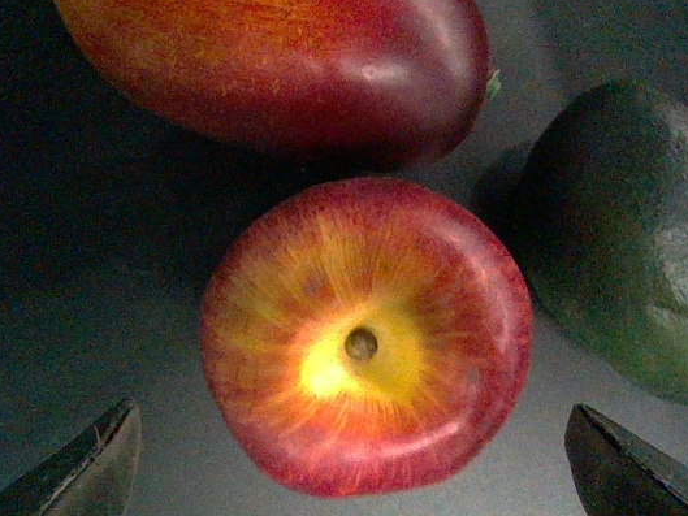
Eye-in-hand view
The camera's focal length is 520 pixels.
Sweeping upward from the bottom border of the picture, would the red apple seen at x=364, y=334 be reached before the dark green fruit seen at x=635, y=234?
=> yes
If a detector's box for the dark green fruit seen at x=635, y=234 landed squarely on the darker purple-red fruit seen at x=285, y=57, is the box displaced to the right or left of where it belongs?
=> left
Moving leftward in the image from the dark green fruit seen at x=635, y=234, is the gripper heading toward or away from the red apple seen at x=364, y=334?
=> toward
Which of the red apple seen at x=364, y=334 or the darker purple-red fruit seen at x=285, y=57 sits with a smaller gap to the image's upper border?
=> the darker purple-red fruit
